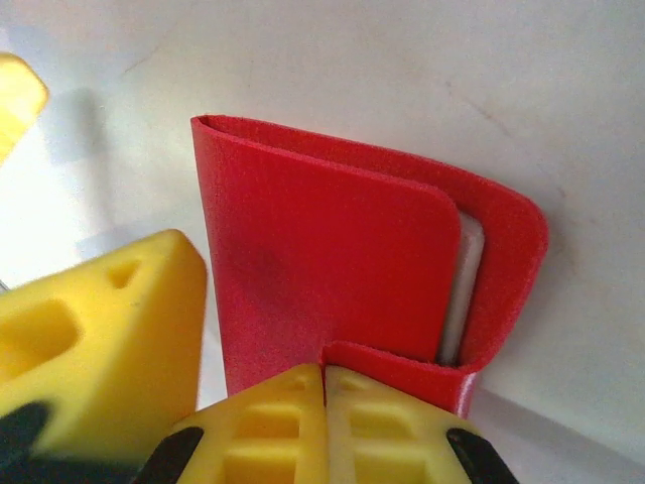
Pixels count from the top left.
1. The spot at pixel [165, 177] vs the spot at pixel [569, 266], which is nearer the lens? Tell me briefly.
The spot at pixel [569, 266] sits closer.
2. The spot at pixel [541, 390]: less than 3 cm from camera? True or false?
false
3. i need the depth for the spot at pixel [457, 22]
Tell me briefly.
It's roughly 6.2 cm from the lens.
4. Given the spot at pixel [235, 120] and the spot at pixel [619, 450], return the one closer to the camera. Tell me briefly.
Should be the spot at pixel [619, 450].
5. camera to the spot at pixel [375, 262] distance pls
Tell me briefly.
It's roughly 7.8 cm from the lens.
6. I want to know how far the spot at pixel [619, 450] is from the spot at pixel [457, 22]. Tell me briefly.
That's roughly 8.0 cm.
